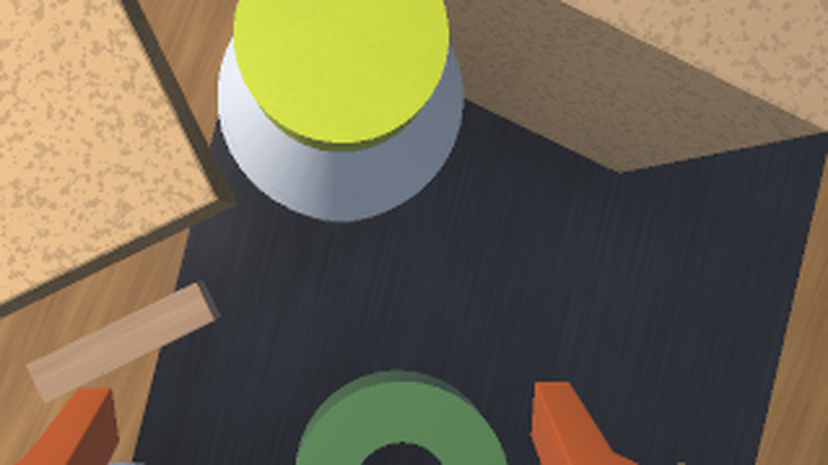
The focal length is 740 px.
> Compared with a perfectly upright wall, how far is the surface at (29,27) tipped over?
90°
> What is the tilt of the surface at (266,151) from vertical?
21°
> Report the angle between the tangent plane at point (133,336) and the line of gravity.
90°
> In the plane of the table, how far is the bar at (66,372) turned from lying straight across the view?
26°
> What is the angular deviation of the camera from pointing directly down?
6°
